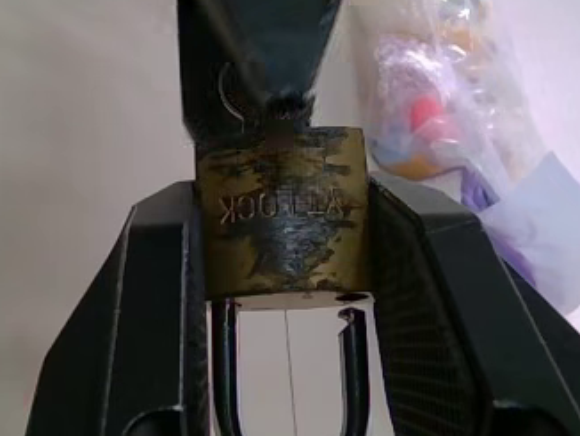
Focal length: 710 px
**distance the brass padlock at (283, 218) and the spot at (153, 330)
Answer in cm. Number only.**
2.8

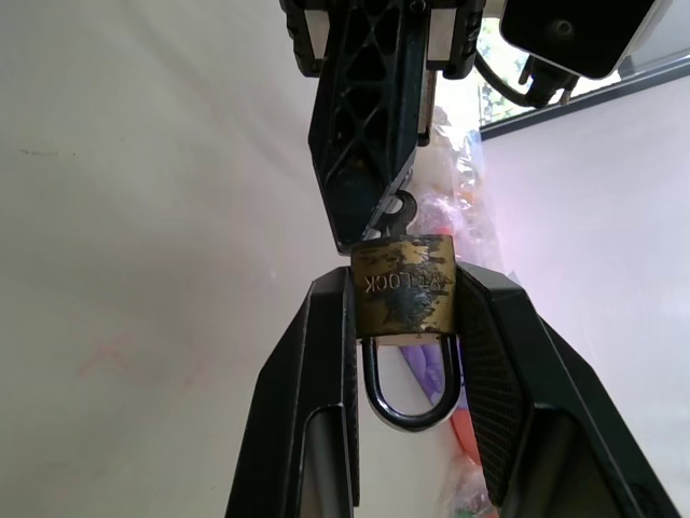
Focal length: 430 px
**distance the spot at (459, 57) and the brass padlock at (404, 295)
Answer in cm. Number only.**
8.4

